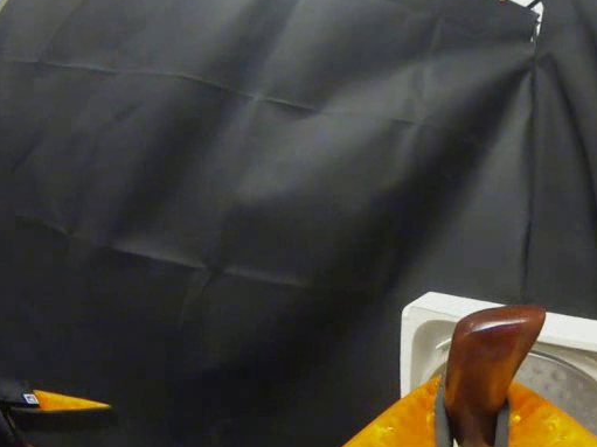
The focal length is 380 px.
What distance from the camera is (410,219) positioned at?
73.3 cm

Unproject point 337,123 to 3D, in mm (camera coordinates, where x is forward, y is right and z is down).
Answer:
(734, 68, -227)

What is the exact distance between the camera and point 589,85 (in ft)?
1.666

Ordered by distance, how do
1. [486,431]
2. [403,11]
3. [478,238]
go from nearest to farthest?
[486,431]
[478,238]
[403,11]

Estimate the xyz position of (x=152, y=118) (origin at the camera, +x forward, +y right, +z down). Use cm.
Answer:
(70.5, -32.1, -22.3)

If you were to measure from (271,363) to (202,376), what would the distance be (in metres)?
0.161

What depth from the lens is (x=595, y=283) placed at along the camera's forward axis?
44.2 centimetres

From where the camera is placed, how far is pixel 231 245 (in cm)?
71.9

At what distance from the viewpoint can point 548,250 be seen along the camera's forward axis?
1.907 feet

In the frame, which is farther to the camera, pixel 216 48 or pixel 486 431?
pixel 216 48

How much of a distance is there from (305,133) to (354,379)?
57.8 cm

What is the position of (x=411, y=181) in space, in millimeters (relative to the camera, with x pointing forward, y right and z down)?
(728, 227, -97)

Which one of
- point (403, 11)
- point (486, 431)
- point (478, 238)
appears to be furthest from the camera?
point (403, 11)

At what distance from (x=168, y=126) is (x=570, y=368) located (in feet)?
2.489

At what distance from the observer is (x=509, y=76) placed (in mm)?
764

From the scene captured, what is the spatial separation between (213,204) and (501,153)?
61.6 cm

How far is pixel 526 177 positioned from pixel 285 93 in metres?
0.554

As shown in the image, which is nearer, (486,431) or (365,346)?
(486,431)

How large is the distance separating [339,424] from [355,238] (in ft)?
1.533

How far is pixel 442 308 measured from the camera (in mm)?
241

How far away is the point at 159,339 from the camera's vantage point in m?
0.719

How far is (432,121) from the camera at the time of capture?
73.5 cm
